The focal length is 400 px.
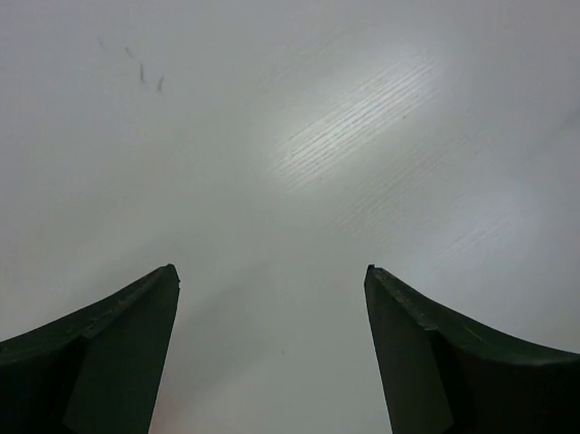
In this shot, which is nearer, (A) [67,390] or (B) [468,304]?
(A) [67,390]

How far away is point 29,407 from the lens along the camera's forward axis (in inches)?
2.52

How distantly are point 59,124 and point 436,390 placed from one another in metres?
0.358

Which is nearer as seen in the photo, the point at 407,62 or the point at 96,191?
the point at 96,191

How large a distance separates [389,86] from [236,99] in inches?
5.49

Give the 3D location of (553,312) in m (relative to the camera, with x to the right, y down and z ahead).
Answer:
(0.262, 0.095, 0.397)

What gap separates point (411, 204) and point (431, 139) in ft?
0.206

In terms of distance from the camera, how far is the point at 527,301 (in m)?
0.393

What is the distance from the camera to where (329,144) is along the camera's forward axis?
365 millimetres

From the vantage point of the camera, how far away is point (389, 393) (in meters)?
0.117

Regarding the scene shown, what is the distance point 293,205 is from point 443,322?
0.277 metres

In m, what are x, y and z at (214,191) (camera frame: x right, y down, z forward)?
(-0.066, -0.022, 0.354)

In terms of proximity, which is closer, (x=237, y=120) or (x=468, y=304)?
(x=237, y=120)

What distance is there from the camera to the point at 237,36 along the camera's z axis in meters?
0.353

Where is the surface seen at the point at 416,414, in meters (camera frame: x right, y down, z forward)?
(0.030, 0.047, 0.093)

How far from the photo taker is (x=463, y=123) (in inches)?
14.93

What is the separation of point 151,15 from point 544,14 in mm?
362

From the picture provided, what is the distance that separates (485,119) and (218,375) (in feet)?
1.126

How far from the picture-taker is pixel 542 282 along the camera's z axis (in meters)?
0.394

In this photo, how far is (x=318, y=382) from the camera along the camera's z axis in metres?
0.371

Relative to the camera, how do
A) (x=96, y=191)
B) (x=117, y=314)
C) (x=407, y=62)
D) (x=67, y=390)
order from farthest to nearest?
(x=407, y=62)
(x=96, y=191)
(x=117, y=314)
(x=67, y=390)

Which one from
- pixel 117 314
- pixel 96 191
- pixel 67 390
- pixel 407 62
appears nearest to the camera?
pixel 67 390

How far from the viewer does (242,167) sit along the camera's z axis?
0.356 m
